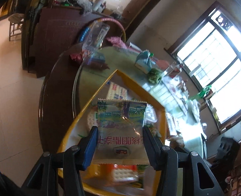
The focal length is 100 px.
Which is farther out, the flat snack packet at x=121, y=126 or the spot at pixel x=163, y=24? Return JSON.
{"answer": "spot at pixel x=163, y=24"}
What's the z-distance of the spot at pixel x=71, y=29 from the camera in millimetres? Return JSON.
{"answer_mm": 866}
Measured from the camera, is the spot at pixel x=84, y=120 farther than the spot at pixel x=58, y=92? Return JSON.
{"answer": false}
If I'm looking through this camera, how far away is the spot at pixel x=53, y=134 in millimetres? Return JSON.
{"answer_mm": 177}
